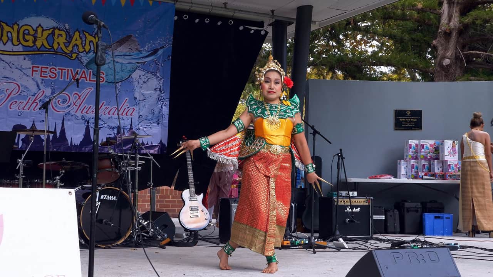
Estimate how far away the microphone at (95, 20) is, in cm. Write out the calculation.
Opposite edges: (82, 18), (106, 25)
Physical size parallel to the image plane ≈ 16.4 cm
Size in pixels = √((106 - 82)² + (25 - 18)²) = 25 px
Focal length ≈ 490 px
Distance = focal length · physical size / size in pixels = 490 · 16.4 / 25 = 321.4 cm
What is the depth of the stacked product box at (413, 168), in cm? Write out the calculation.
Opposite edges: (412, 159), (412, 179)
Physical size parallel to the image plane ≈ 32.4 cm
Size in pixels = 179 - 159 = 20 px
Distance = focal length · physical size / size in pixels = 490 · 32.4 / 20 = 793.8 cm
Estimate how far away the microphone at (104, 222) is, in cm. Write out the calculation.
Opposite edges: (95, 220), (115, 225)
Physical size parallel to the image plane ≈ 24.4 cm
Size in pixels = √((115 - 95)² + (225 - 220)²) = 21 px
Distance = focal length · physical size / size in pixels = 490 · 24.4 / 21 = 569.3 cm
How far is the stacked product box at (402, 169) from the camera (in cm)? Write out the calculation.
Opposite edges: (402, 159), (402, 178)
Physical size parallel to the image plane ≈ 32.6 cm
Size in pixels = 178 - 159 = 19 px
Distance = focal length · physical size / size in pixels = 490 · 32.6 / 19 = 840.7 cm
